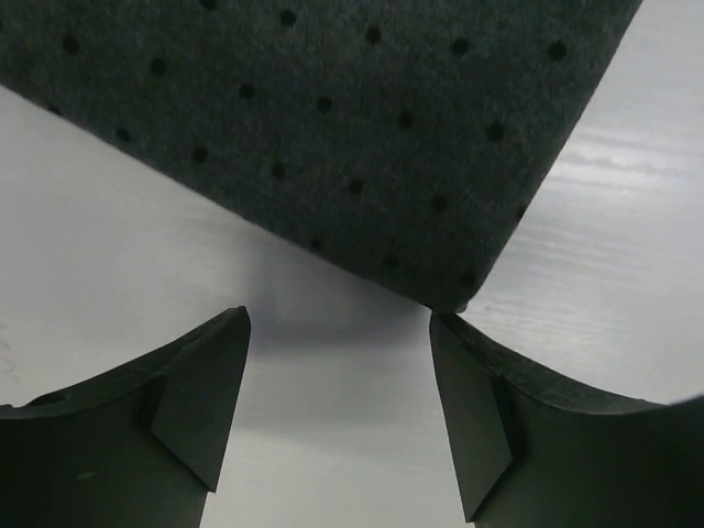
greater camera distance (the surface at (230,468), the surface at (417,32)) = the surface at (230,468)
greater camera distance (the surface at (140,81), the surface at (23,484)) = the surface at (140,81)
line length the surface at (121,62) to the surface at (186,356) = 77 mm
